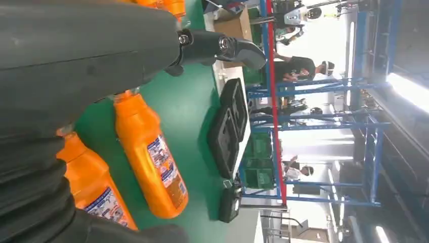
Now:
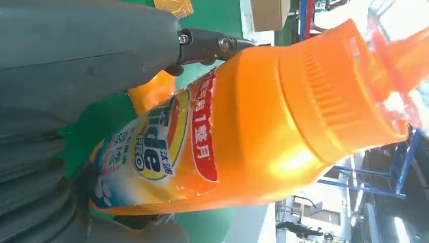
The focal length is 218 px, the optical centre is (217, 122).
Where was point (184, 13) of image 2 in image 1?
hidden
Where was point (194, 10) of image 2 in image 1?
hidden
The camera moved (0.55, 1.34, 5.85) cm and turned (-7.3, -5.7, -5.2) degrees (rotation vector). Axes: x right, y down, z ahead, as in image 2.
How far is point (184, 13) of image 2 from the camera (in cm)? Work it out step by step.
Match in image 1: hidden, so can't triangulate
Depth ≈ 44.5 cm
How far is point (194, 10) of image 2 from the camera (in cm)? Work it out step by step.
Match in image 1: hidden, so can't triangulate
Depth ≈ 48.0 cm
